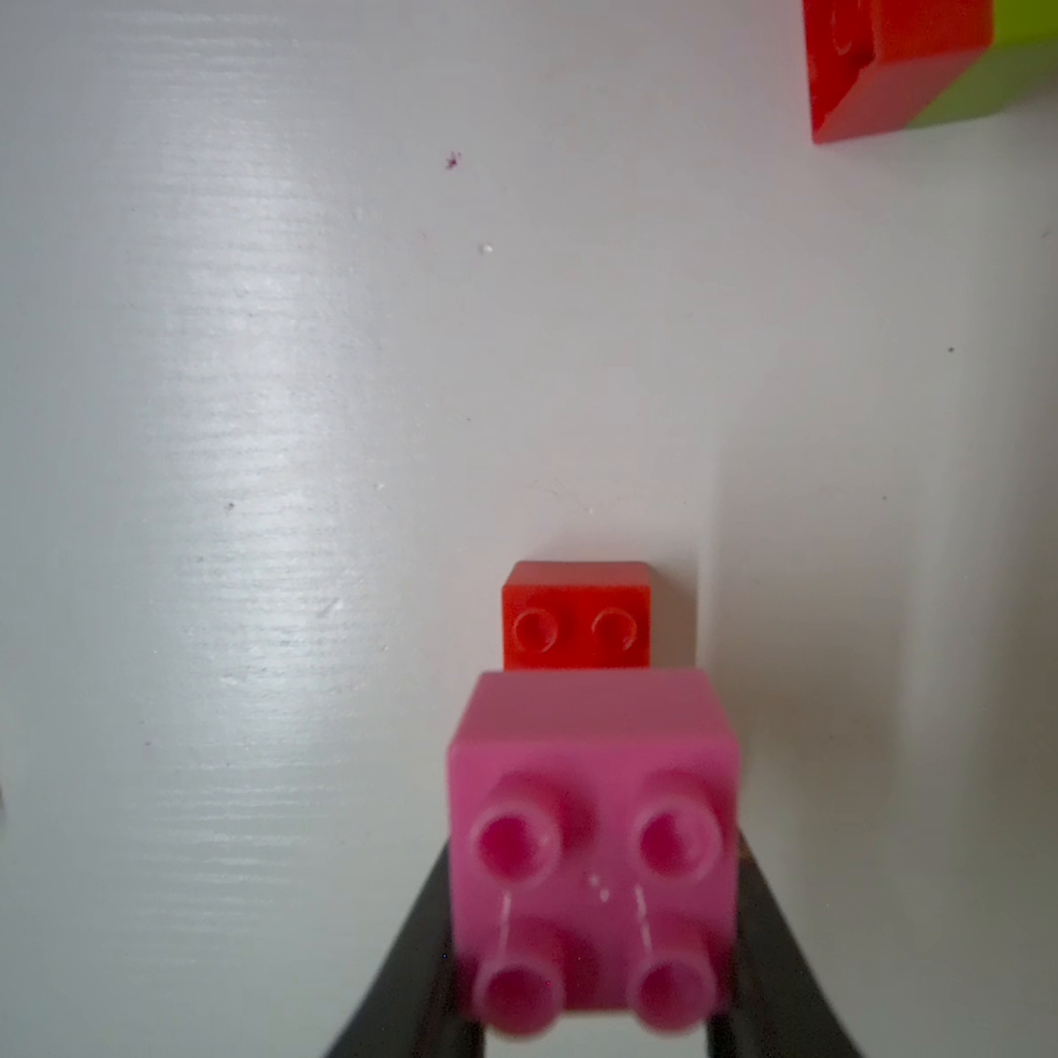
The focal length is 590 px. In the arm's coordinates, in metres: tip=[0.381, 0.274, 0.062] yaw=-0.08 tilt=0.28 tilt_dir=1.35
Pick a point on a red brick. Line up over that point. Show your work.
Red brick: pixel (577, 615)
Going straight down, the gripper lands at: (589, 861)
Offset right in the image ≈ -0.001 m
Offset up in the image ≈ 0.028 m
Image right, in the arm's axes = (cos(yaw), sin(yaw)) = (cos(-0.08), sin(-0.08)) = (0.997, -0.080)
Image up, in the arm's axes = (-sin(yaw), cos(yaw)) = (0.080, 0.997)
Move = offset right × image right + offset up × image up = -0.001 × (0.997, -0.080) + 0.028 × (0.080, 0.997) = (0.001, 0.028) m
Goal = tip + move = (0.381, 0.274) + (0.001, 0.028) = (0.382, 0.302) m
Distance to move = √(0.001² + 0.028²) = 0.028 m
Already lined up (within 0.02 m)? 0.028 ≥ 0.02, so no
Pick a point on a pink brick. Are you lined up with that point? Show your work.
Pink brick: pixel (594, 779)
Going straight down, the gripper lands at: (589, 861)
Offset right in the image ≈ 0.000 m
Offset up in the image ≈ 0.030 m
Image right, in the arm's axes = (cos(yaw), sin(yaw)) = (cos(-0.08), sin(-0.08)) = (0.997, -0.080)
Image up, in the arm's axes = (-sin(yaw), cos(yaw)) = (0.080, 0.997)
Move = offset right × image right + offset up × image up = 0.000 × (0.997, -0.080) + 0.030 × (0.080, 0.997) = (0.002, 0.030) m
Goal = tip + move = (0.381, 0.274) + (0.002, 0.030) = (0.383, 0.304) m
Distance to move = √(0.002² + 0.030²) = 0.030 m
Lined up (within 0.02 m)? 0.030 ≥ 0.02, so no
